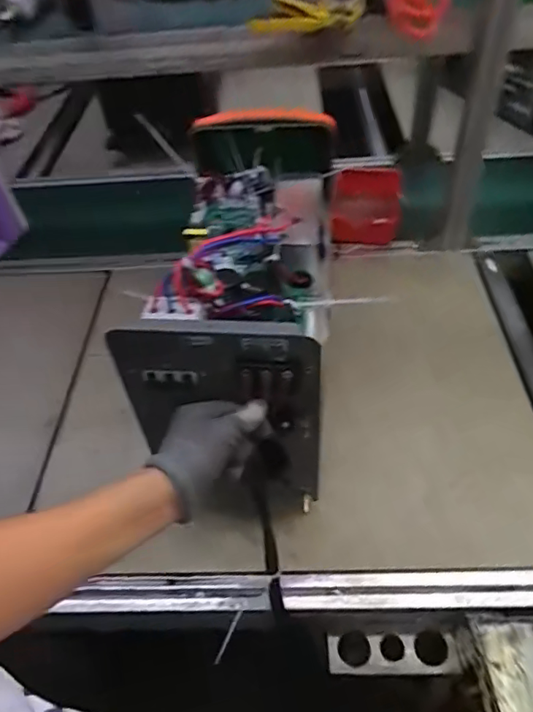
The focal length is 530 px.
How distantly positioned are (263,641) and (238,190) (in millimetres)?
670

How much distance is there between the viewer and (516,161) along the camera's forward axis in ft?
3.910

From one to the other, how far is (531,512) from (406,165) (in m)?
0.860

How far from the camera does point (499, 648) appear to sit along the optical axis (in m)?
0.569

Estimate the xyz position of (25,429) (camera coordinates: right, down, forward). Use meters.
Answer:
(-0.395, 0.120, 0.872)

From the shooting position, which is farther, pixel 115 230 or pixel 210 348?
pixel 115 230

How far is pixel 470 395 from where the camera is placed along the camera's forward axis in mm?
794

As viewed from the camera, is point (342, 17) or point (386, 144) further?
point (386, 144)

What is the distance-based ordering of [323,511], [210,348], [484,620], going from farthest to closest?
[323,511]
[484,620]
[210,348]

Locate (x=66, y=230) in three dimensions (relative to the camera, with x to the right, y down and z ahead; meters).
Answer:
(-0.403, -0.252, 1.074)

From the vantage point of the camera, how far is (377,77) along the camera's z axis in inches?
65.64

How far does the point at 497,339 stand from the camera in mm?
764

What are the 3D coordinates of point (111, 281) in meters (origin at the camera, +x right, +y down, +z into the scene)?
(-0.308, -0.149, 1.059)

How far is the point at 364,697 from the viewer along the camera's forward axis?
812 mm

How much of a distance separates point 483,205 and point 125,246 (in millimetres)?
741

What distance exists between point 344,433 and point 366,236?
40.7 centimetres

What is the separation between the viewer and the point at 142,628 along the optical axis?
2.209ft

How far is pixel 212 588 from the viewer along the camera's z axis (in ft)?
2.112

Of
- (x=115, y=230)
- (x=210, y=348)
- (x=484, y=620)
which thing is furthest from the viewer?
(x=115, y=230)

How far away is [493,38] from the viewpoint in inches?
30.87

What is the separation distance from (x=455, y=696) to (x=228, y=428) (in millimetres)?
632

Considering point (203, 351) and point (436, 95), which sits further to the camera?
point (436, 95)

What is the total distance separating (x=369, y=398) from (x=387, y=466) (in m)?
0.112
